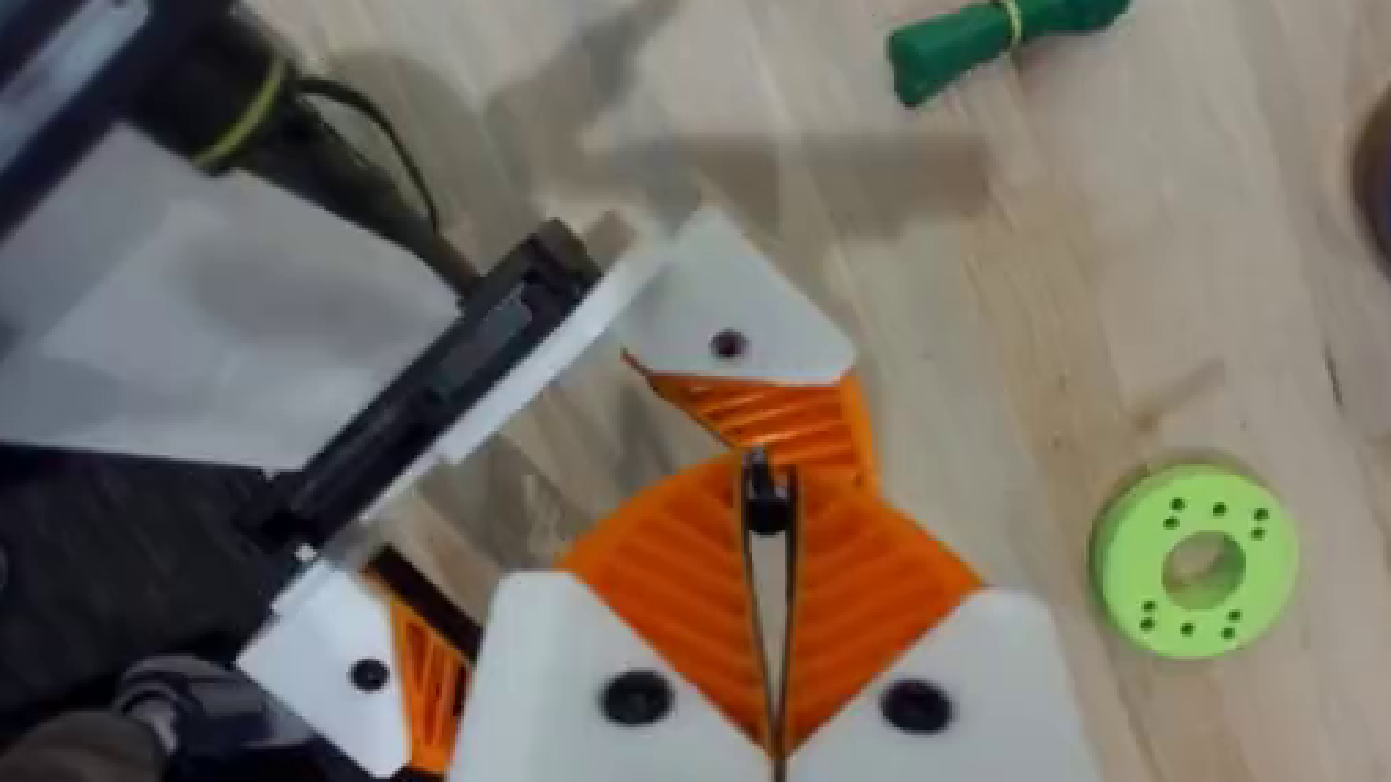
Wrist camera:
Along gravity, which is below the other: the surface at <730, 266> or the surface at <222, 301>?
the surface at <730, 266>
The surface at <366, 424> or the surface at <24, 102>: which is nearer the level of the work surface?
the surface at <366, 424>
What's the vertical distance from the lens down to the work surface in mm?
423 millimeters
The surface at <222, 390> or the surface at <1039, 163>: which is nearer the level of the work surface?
the surface at <1039, 163>
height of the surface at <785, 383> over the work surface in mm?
177 millimeters
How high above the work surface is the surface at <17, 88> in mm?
303 millimeters
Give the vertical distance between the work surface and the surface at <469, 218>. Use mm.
0 millimeters
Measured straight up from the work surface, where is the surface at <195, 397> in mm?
236 millimeters
